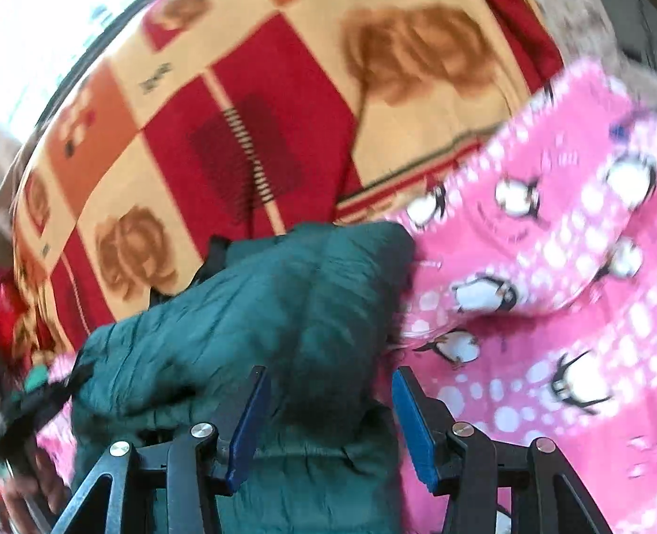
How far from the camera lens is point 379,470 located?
0.129 m

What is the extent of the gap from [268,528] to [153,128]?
0.464 meters

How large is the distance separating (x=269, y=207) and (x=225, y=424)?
0.289 meters

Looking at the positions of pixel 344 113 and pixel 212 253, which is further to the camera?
pixel 212 253

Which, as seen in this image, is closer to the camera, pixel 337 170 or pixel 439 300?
pixel 439 300

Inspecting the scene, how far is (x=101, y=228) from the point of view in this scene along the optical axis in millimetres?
390

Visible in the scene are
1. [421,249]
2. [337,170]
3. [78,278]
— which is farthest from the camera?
[78,278]

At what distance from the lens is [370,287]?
0.671 feet

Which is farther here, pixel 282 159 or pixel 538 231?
pixel 282 159

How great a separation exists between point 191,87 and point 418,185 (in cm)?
31.5

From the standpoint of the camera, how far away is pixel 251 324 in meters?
0.179

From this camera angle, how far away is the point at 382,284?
0.697ft

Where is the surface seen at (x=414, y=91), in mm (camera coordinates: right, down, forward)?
(97, -203, 280)

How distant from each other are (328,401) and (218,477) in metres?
0.101

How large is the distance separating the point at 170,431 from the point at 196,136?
13.42 inches

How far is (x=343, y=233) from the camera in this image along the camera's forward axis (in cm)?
23.8

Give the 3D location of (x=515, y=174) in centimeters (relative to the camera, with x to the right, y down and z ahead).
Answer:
(17.1, -9.0, 21.9)

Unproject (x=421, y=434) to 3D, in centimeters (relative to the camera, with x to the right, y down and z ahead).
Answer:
(2.8, 4.8, 7.2)

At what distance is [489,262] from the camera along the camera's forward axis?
8.75 inches

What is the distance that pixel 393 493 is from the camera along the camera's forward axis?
12.0cm

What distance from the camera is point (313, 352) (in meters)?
0.165

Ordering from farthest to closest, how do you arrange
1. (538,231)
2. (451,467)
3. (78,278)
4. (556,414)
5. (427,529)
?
(78,278), (538,231), (556,414), (427,529), (451,467)

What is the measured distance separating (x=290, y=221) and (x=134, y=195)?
0.843 feet
